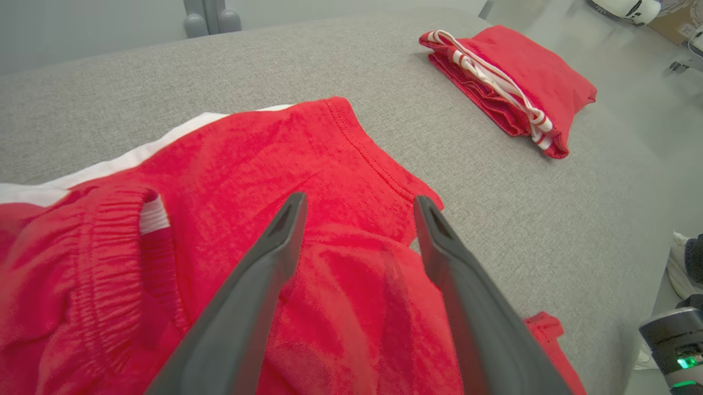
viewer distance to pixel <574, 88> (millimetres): 303
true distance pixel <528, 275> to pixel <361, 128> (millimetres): 161
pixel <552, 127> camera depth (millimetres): 236
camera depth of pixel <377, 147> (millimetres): 202
